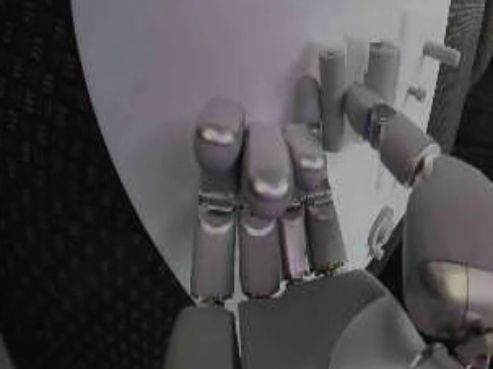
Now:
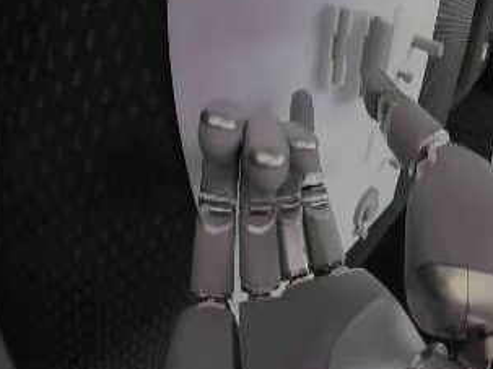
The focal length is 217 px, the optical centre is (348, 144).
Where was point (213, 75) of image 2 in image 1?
[182, 172]
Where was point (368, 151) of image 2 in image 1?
[378, 178]
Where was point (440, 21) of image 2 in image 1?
[452, 13]
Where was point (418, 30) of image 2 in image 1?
[430, 33]
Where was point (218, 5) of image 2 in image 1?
[168, 94]
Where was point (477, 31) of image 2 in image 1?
[489, 9]
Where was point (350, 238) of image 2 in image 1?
[365, 257]
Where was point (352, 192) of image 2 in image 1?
[364, 219]
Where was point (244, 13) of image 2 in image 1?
[204, 91]
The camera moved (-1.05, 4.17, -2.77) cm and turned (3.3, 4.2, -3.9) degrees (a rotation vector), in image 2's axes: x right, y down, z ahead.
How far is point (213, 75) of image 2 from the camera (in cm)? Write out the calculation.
Match in image 1: (182, 172)
Lens distortion: too large to triangulate
Depth by eye ≈ 10.8 cm
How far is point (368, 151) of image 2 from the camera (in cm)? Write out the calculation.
Match in image 1: (378, 178)
Lens distortion: too large to triangulate
Depth by eye ≈ 29.6 cm
